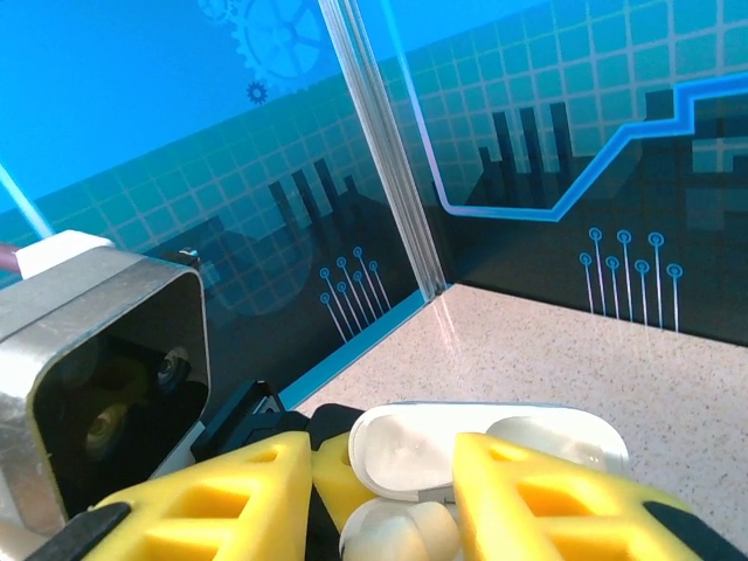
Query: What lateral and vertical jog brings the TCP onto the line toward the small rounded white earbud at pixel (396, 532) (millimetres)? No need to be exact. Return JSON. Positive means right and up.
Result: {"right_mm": 3, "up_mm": -18}
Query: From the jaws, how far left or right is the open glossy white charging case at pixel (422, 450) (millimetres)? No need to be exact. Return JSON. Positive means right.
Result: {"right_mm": 10}
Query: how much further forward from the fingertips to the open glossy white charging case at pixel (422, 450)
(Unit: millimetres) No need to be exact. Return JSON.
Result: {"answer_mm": 13}
